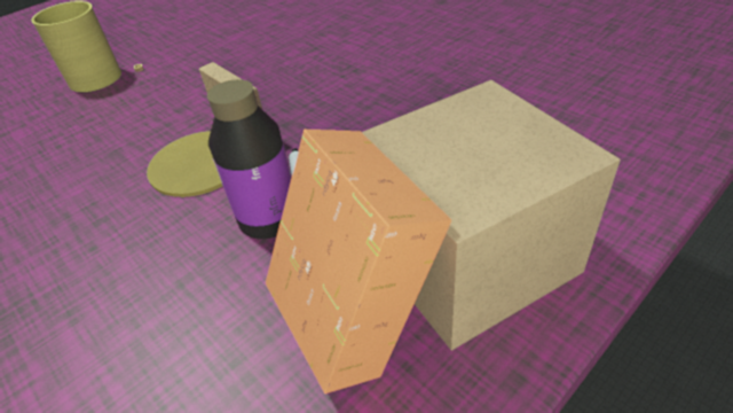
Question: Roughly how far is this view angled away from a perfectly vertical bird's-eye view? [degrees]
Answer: 47 degrees

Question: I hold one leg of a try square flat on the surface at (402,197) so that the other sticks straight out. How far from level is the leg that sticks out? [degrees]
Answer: 65 degrees

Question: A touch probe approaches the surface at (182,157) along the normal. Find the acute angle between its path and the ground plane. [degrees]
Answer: 90 degrees

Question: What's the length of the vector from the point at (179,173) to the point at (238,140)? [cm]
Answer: 14.7 cm

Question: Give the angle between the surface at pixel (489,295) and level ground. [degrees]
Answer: 90 degrees

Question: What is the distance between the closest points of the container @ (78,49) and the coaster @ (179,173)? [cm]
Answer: 17.5 cm

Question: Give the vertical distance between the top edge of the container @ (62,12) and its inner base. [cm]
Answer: 7.4 cm

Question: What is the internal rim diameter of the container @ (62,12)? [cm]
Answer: 5.8 cm

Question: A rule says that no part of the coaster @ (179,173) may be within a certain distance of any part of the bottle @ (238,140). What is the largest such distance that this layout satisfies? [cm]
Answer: 3.7 cm

